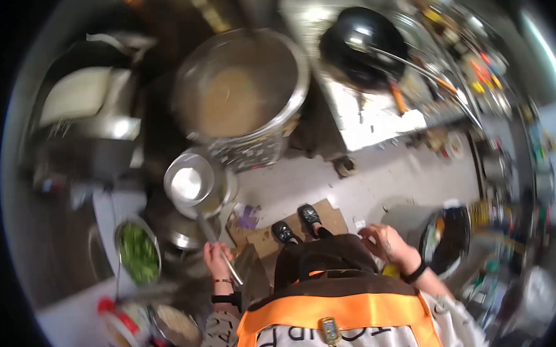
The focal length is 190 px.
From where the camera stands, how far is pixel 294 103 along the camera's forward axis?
622 millimetres

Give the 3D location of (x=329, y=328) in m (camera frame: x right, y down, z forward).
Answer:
(0.057, 0.184, 0.167)

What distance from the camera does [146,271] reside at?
0.78 m

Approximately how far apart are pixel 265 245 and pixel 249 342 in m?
1.20

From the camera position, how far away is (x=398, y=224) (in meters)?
1.30

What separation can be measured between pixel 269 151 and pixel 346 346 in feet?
1.86

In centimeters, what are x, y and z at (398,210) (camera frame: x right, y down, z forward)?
(98.2, 29.8, 133.1)

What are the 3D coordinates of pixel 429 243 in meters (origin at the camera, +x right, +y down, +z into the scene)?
(1.018, 0.472, 0.938)

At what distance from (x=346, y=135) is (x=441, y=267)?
1.13m

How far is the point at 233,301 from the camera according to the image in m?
0.42

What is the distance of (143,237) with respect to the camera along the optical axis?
2.785ft

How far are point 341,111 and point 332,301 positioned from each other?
0.63 meters

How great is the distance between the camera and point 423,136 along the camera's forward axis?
1211 millimetres

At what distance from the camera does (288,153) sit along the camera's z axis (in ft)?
4.54

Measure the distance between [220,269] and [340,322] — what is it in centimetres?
38.1

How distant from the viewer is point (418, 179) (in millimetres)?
1346

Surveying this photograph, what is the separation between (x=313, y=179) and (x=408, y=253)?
3.552 feet

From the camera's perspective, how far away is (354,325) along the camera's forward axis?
15.9 centimetres
